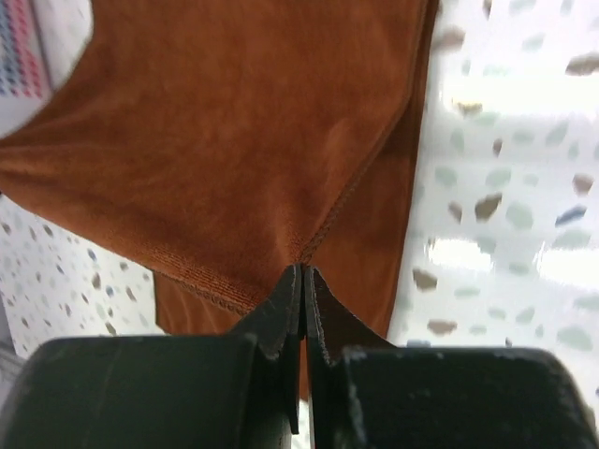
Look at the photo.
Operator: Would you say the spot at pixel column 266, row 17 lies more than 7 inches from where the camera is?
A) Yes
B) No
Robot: A) Yes
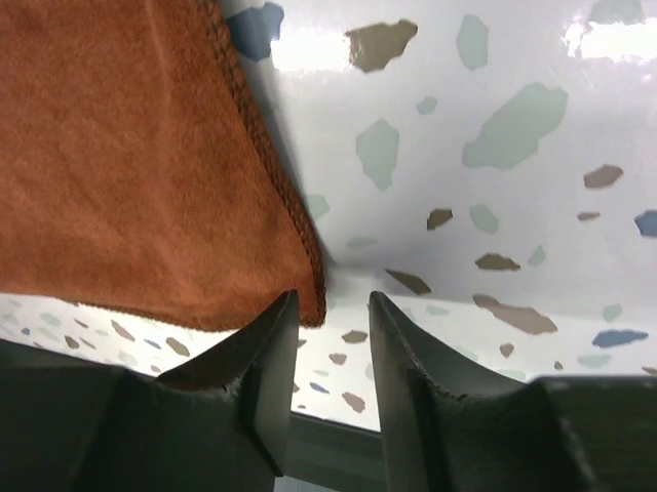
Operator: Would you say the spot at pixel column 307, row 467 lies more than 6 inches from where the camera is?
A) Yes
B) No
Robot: A) Yes
